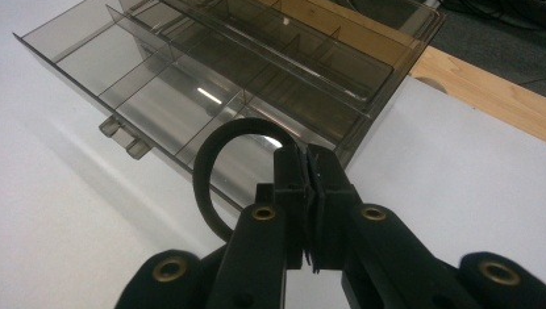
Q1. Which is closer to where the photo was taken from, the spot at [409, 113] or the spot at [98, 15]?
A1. spot at [98, 15]

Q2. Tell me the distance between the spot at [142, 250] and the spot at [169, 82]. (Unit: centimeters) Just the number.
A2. 17.3

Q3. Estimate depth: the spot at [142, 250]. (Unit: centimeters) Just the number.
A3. 21.7

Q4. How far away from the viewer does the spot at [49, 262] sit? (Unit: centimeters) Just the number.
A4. 20.9

